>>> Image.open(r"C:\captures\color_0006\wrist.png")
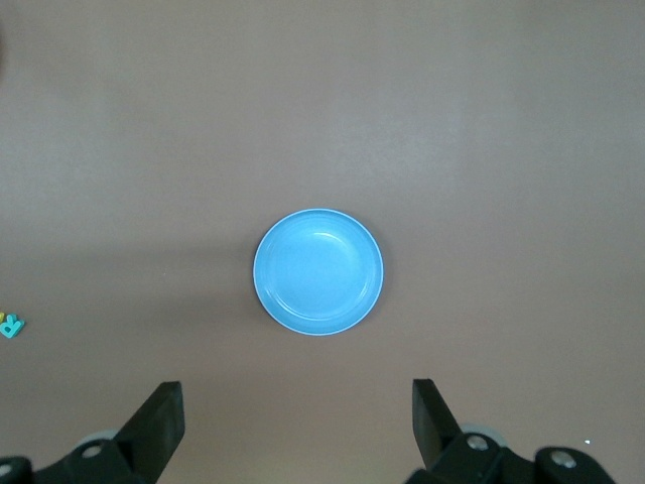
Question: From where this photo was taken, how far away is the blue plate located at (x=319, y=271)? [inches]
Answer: 24.1in or so.

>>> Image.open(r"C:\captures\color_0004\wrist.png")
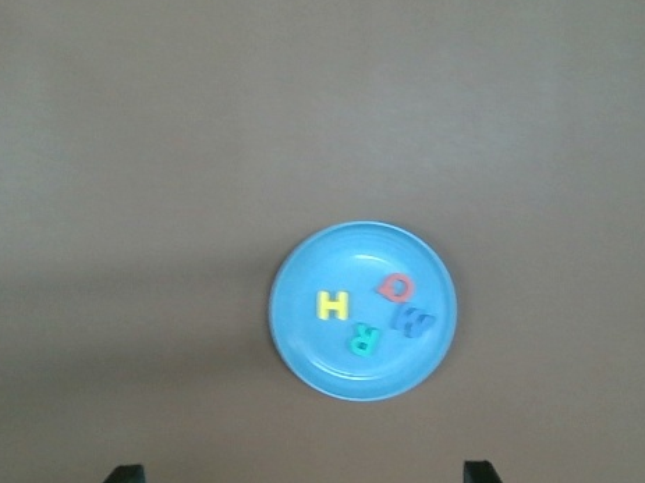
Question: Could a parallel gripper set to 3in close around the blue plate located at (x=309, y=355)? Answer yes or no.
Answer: no

